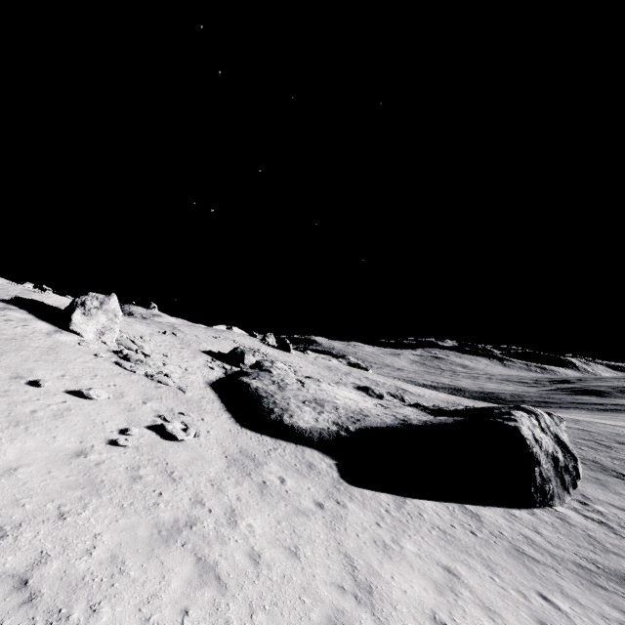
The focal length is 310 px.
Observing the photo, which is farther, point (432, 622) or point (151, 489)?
point (151, 489)

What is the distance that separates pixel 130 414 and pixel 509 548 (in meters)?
15.7

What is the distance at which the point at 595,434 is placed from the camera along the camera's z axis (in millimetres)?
40219

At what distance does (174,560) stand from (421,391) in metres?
57.5

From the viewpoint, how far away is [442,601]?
7562 millimetres

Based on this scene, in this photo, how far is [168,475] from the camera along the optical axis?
31.6ft

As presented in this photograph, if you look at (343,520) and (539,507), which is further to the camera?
(539,507)

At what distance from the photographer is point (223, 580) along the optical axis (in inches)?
243

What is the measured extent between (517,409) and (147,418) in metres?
23.3

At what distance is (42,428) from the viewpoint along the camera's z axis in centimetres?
972

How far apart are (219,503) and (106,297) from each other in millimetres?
18923

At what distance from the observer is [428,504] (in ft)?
46.7

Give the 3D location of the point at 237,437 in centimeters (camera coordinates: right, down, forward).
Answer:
(-362, 607, 1512)

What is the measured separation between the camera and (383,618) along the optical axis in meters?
6.41

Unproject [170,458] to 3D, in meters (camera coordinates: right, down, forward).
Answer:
(-4.89, 5.03, 10.76)

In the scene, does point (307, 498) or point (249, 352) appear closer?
point (307, 498)

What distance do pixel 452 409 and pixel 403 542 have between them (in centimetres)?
2076

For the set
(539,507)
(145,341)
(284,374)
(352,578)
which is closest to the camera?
(352,578)

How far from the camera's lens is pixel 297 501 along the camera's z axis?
10594mm

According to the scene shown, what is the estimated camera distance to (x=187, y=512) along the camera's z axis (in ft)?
26.6

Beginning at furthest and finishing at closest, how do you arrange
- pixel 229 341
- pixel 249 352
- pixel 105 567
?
pixel 229 341
pixel 249 352
pixel 105 567

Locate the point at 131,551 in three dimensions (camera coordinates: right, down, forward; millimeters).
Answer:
(-3621, 4772, 6246)

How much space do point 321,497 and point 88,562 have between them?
7.63 metres
